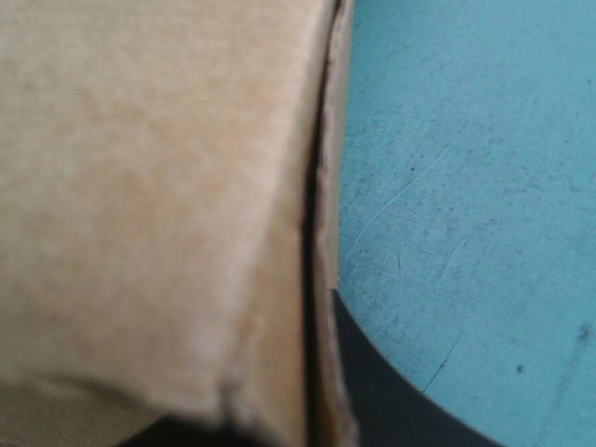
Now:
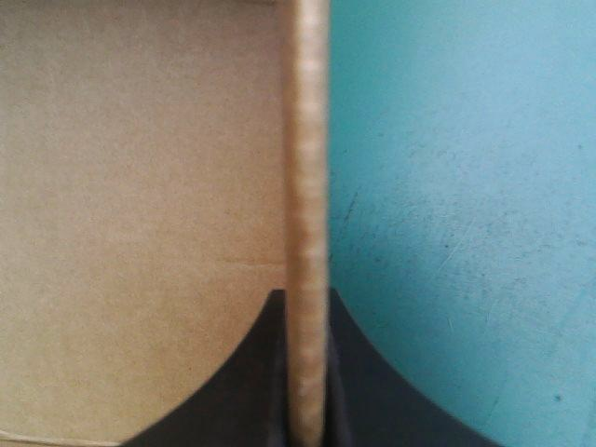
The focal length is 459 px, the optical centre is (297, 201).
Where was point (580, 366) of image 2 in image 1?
[553, 335]
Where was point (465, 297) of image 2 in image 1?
[424, 232]
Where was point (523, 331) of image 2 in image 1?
[490, 283]
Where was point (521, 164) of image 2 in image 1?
[518, 88]
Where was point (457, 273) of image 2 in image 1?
[420, 202]
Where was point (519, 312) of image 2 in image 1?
[488, 259]
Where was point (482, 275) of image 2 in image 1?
[451, 209]
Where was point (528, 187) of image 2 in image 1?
[522, 115]
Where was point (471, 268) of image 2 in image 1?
[438, 199]
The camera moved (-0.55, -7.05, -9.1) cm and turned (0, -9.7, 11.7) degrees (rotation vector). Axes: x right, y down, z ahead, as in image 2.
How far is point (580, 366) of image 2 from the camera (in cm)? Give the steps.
Same point in image 1: (553, 335)
Lens distortion: small
Corrected for the turn = (553, 335) rotated by (0, 9.7, -11.7) degrees = (692, 282)
Shift in x = 692 - 580 = 112 px
Pixels from centre = 692 - 297 = 395 px
Depth = (focal length × move right - pixels from centre × move ahead) / shift = (459 × (-0.55) - 395 × (-9.1)) / 112 = (-252.45 - (-3594.5)) / 112 = 3342.05 / 112 = 29.8 cm
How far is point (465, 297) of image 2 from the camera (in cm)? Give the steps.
Same point in image 1: (424, 232)
Lens distortion: small
Corrected for the turn = (424, 232) rotated by (0, 9.7, -11.7) degrees = (516, 198)
Shift in y = 198 - 297 = -99 px
Pixels from centre = 198 - 201 = -3 px
Depth = (focal length × move down - pixels from centre × move ahead) / shift = (459 × (-7.05) - (-3) × (-9.1)) / (-99) = (-3235.95 - 27.3) / (-99) = -3263.25 / (-99) = 33.0 cm
